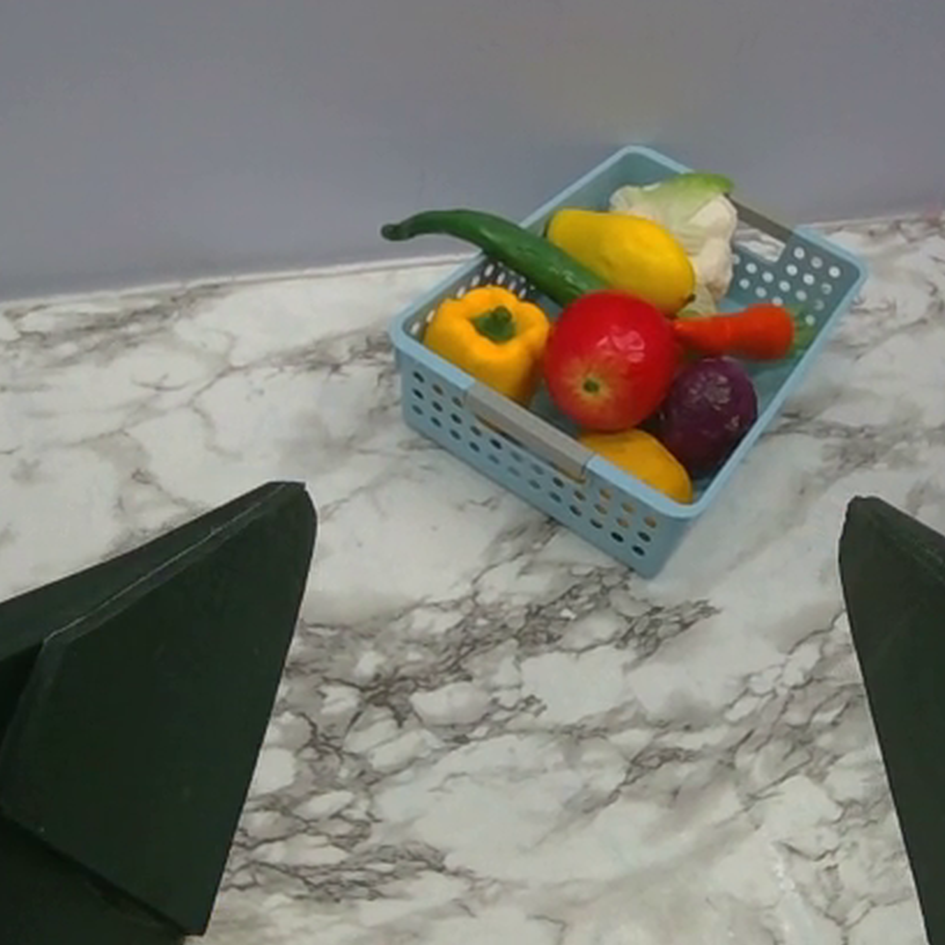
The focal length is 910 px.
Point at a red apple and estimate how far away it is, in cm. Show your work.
Pixel: (612, 355)
Edge pixels: (588, 426), (632, 294)
Size in pixels = √((632 − 588)² + (426 − 294)²) = 139 px
Physical size ≈ 7.9 cm
Depth = focal length × physical size / size in pixels = 910 × 7.9 / 139 = 51.7 cm
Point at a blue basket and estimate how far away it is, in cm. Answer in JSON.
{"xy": [524, 448], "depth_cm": 52.2}
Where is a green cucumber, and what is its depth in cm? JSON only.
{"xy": [531, 255], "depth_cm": 56.5}
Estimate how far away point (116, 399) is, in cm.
55.1
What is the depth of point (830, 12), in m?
0.675
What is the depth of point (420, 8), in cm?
55.6
